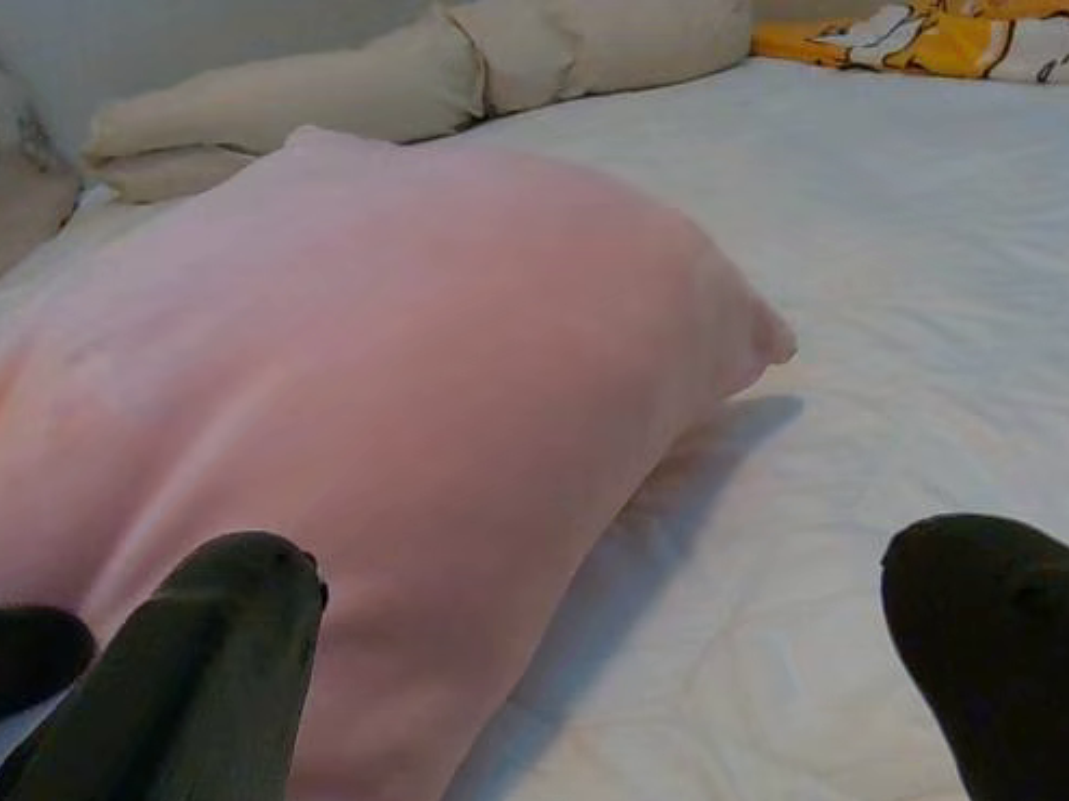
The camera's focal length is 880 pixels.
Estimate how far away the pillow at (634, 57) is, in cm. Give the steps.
True size ≈ 32.9 cm
Edges: (483, 57), (745, 57)
Size in the image = 745 − 483 = 262 px
Depth = focal length × true size / size in the image = 880 × 32.9 / 262 = 110.5 cm
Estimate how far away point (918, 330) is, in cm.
45.7
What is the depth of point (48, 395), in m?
0.227
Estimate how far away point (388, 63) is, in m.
1.039
